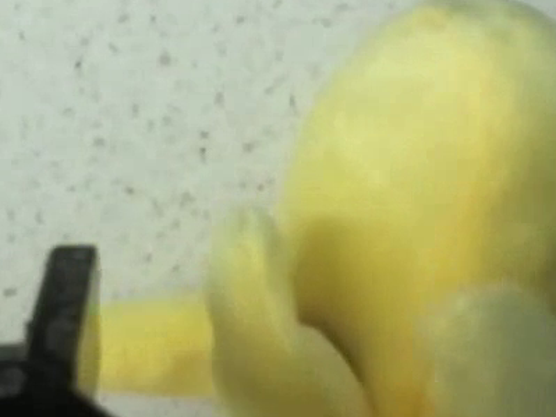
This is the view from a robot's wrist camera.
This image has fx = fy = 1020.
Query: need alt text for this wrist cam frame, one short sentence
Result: A blurry close-up of a soft-looking yellow object on a pale speckled surface, with a black gripper part at the left edge.
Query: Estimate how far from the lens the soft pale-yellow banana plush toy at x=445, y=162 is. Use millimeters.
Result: ~161 mm
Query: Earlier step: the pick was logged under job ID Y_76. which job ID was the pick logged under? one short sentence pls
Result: The pick was logged under job ID Y_76.
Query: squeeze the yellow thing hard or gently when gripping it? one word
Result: Gently
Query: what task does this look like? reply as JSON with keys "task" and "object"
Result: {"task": "probably grasping or moving an object", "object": "soft-looking yellow item"}
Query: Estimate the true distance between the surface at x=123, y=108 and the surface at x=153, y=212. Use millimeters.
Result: ~24 mm
